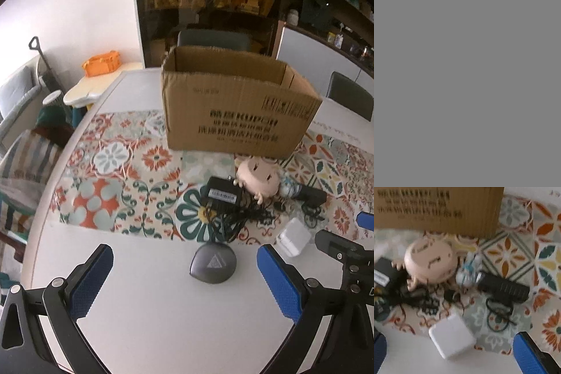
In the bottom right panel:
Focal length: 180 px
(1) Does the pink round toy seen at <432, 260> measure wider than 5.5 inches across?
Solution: No
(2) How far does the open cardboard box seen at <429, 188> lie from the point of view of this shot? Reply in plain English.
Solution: I'd say 7.8 inches.
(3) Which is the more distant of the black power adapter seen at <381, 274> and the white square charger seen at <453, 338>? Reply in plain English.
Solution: That would be the black power adapter.
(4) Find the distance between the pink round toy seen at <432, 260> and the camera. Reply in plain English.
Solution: About 9.1 inches.
